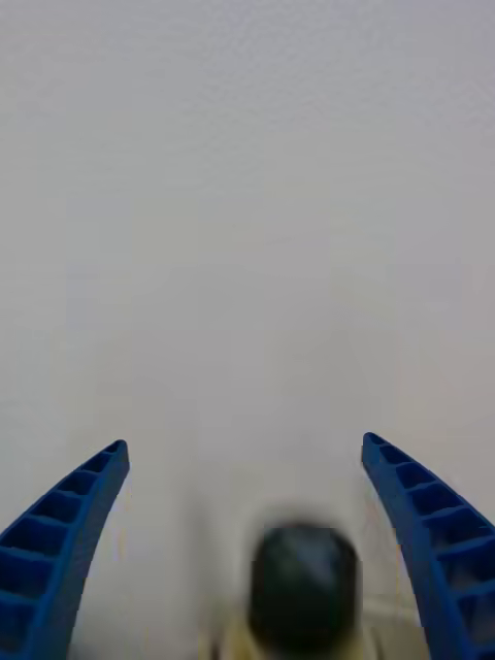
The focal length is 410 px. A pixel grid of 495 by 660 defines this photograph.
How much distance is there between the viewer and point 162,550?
20.6cm

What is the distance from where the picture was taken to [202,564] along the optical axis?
20.3 centimetres

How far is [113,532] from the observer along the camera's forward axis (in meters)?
0.211

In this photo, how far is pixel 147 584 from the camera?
20.8cm

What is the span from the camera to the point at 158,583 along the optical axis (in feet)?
0.680

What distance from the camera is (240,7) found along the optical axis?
7.62 inches
